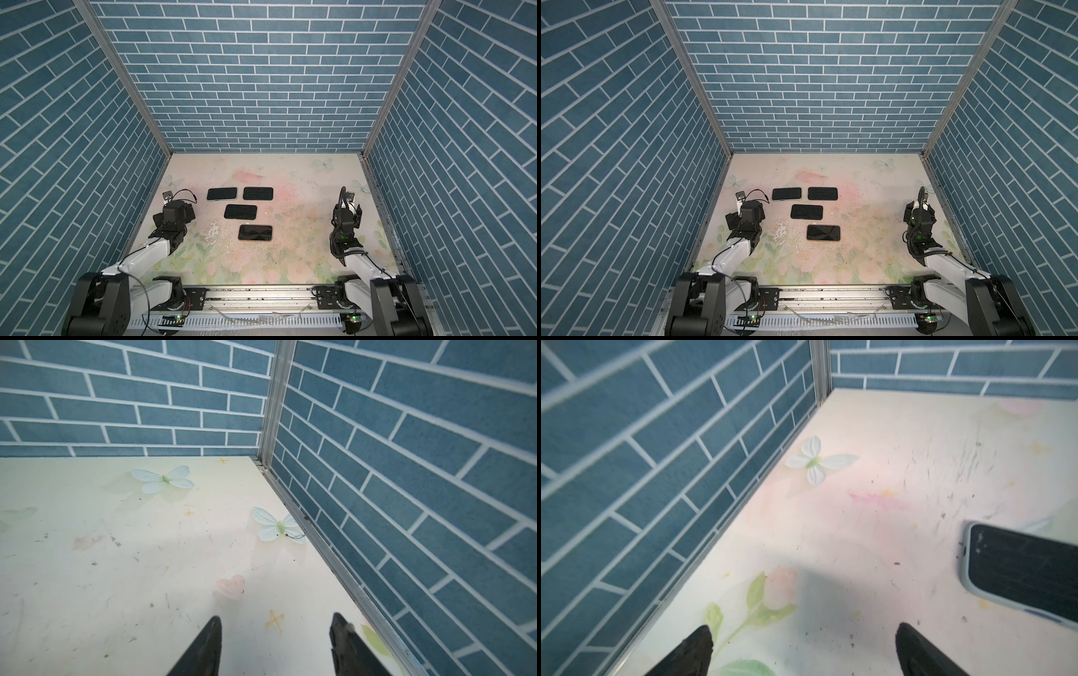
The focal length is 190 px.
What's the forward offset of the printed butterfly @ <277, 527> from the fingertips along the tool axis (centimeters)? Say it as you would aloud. twenty-four centimetres
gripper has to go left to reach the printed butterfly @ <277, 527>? no
